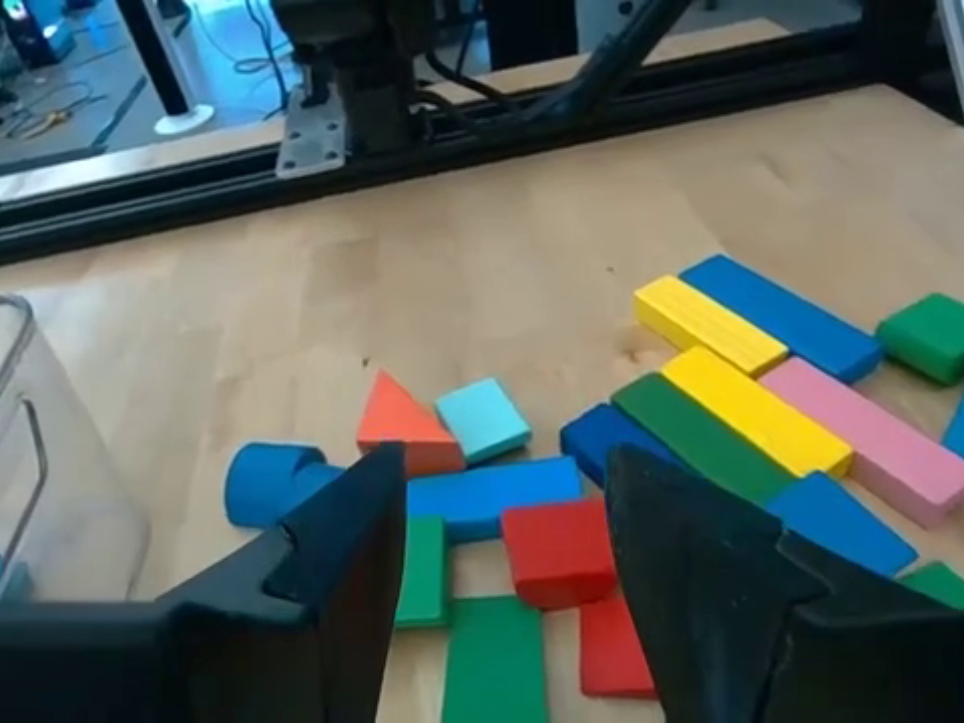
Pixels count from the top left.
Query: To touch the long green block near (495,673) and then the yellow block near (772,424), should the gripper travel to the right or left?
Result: right
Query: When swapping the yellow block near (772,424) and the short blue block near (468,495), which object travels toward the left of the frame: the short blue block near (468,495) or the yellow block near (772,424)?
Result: the yellow block
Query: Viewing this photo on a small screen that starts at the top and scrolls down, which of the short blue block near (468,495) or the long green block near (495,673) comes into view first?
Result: the short blue block
